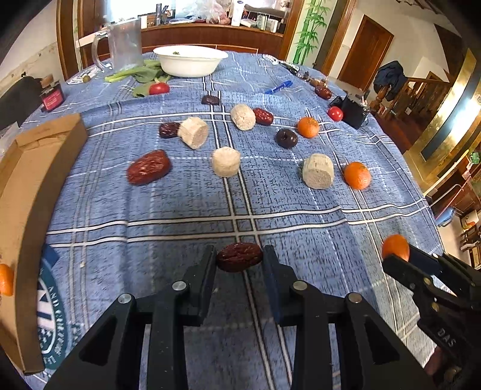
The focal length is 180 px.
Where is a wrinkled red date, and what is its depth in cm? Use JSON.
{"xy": [239, 257], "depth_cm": 11.5}
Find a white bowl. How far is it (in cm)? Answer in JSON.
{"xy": [190, 60], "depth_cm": 24.6}
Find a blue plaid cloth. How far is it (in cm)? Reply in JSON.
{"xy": [181, 210], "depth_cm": 15.0}
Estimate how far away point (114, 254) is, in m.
0.118
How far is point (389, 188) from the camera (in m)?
0.215
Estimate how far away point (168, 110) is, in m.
0.218
